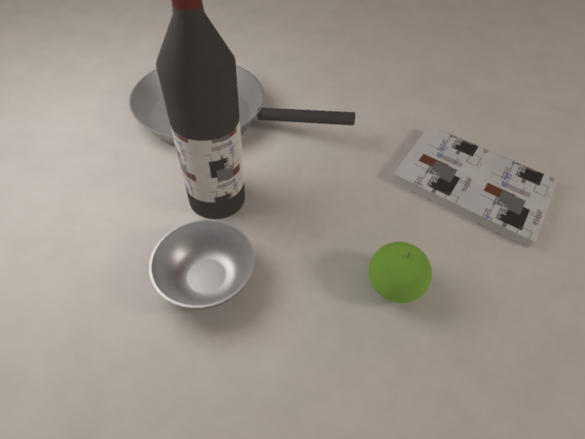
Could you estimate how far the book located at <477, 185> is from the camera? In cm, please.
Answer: 64.3
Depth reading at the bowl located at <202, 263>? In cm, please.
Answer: 54.5
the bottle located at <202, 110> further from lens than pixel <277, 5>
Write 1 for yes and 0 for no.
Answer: 0
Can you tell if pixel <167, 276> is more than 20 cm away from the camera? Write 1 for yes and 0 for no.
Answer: 1
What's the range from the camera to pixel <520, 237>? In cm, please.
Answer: 59.0
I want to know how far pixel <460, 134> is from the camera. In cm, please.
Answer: 75.1
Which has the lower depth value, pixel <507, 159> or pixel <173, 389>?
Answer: pixel <173, 389>
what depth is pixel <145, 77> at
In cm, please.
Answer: 74.0
